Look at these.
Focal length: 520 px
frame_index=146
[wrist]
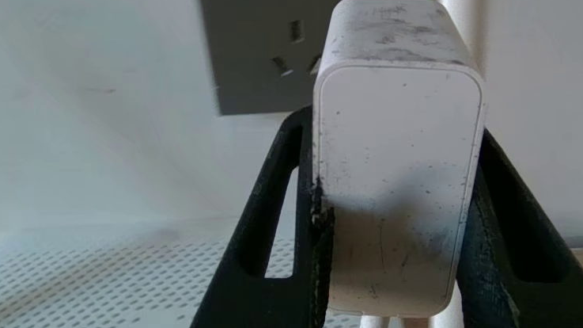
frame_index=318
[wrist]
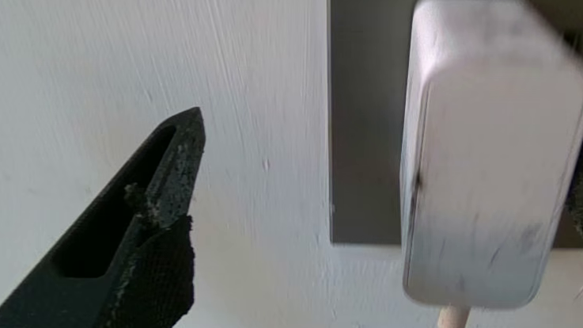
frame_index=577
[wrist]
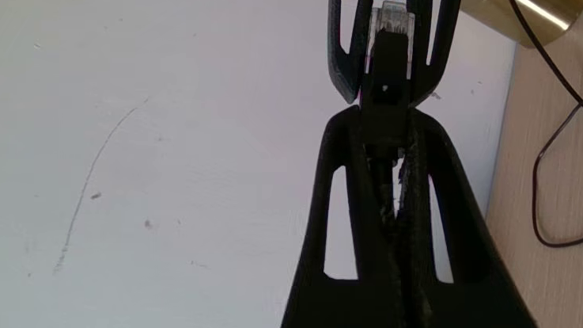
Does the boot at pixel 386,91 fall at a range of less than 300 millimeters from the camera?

yes

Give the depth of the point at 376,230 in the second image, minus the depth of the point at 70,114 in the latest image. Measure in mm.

-300 millimeters

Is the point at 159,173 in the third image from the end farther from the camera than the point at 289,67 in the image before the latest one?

yes

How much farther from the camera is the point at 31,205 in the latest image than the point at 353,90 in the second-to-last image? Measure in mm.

298 millimeters

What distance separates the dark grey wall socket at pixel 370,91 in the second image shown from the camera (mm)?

143 millimeters

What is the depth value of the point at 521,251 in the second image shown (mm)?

96 millimeters

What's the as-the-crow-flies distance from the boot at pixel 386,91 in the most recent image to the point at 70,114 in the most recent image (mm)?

403 millimeters

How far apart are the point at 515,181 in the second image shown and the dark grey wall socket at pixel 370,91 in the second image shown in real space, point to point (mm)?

62 millimeters

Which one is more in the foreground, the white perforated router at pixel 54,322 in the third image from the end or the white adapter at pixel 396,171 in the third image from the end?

the white adapter

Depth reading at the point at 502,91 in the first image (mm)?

238 millimeters

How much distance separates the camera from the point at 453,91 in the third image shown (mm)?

592 millimeters

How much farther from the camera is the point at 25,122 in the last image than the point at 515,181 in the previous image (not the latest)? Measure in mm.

366 millimeters

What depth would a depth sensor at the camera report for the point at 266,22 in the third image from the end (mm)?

203 millimeters

